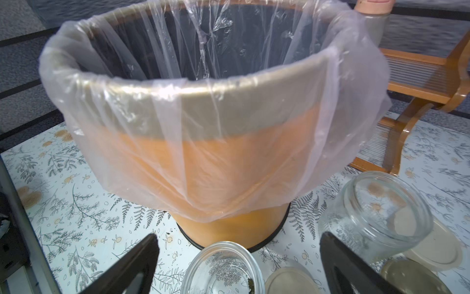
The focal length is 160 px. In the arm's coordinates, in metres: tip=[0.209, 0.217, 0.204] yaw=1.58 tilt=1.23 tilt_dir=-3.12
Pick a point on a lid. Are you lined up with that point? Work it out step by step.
Lid: at (287, 280)
Where the gripper would land if lowered vertically: (244, 287)
Offset right in the image ≈ 0.061 m
Offset up in the image ≈ 0.006 m
Image right, in the arm's axes = (cos(yaw), sin(yaw)) = (cos(1.58), sin(1.58)) = (-0.009, 1.000)
Image up, in the arm's axes = (-sin(yaw), cos(yaw)) = (-1.000, -0.009)
Move = offset right × image right + offset up × image up = 0.061 × (-0.009, 1.000) + 0.006 × (-1.000, -0.009) = (-0.007, 0.061) m
Target = tip + move = (0.209, 0.217) + (-0.007, 0.061) = (0.202, 0.278) m
Length of the move = √((-0.007)² + 0.061²) = 0.061 m
Lined up (within 0.02 m)? 0.061 ≥ 0.02, so no
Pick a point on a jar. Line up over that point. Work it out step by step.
Jar: at (379, 216)
Where the gripper would land if lowered vertically: (244, 287)
Offset right in the image ≈ 0.154 m
Offset up in the image ≈ 0.048 m
Image right, in the arm's axes = (cos(yaw), sin(yaw)) = (cos(1.58), sin(1.58)) = (-0.009, 1.000)
Image up, in the arm's axes = (-sin(yaw), cos(yaw)) = (-1.000, -0.009)
Move = offset right × image right + offset up × image up = 0.154 × (-0.009, 1.000) + 0.048 × (-1.000, -0.009) = (-0.049, 0.154) m
Target = tip + move = (0.209, 0.217) + (-0.049, 0.154) = (0.160, 0.371) m
Length of the move = √((-0.049)² + 0.154²) = 0.162 m
Lined up before moving (within 0.02 m)? 0.162 ≥ 0.02, so no
